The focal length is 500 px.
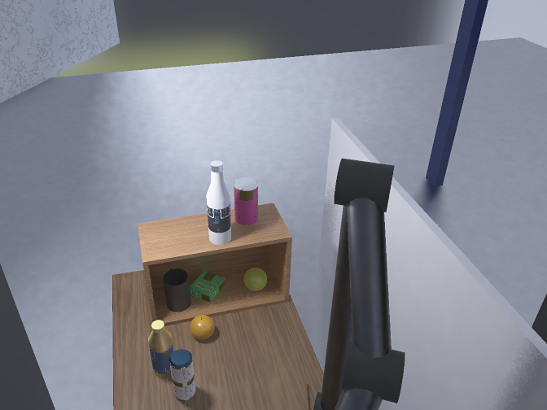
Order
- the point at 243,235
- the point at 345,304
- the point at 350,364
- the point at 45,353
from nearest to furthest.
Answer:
the point at 350,364, the point at 345,304, the point at 243,235, the point at 45,353

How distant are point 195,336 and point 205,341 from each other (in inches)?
1.49

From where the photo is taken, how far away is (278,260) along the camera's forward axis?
1486 mm

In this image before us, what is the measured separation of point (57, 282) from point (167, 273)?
1334 mm

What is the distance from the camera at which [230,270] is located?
158.5 cm

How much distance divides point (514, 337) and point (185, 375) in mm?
697

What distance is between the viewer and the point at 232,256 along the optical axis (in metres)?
1.558

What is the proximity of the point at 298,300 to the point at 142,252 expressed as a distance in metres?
1.268

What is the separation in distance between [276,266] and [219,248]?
0.273 meters

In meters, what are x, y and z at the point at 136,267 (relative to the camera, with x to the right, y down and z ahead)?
(-0.720, 0.328, 2.589)

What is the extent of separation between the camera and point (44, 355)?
210.1cm

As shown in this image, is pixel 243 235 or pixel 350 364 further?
pixel 243 235

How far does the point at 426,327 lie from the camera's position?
1118mm

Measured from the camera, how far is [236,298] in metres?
1.482

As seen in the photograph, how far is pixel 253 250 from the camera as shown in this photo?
1569 millimetres

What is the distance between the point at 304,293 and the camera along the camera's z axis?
2.463m

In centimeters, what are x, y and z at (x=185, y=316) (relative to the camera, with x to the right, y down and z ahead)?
(-25.0, 32.1, 141.7)

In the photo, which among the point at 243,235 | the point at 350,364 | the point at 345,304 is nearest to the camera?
the point at 350,364

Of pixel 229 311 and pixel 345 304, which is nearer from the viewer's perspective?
pixel 345 304

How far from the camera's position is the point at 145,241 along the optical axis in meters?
1.329

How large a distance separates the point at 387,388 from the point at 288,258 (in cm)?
74.8

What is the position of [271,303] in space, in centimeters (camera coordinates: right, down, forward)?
(-0.6, 29.3, 147.8)

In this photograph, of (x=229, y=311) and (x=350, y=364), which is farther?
(x=229, y=311)
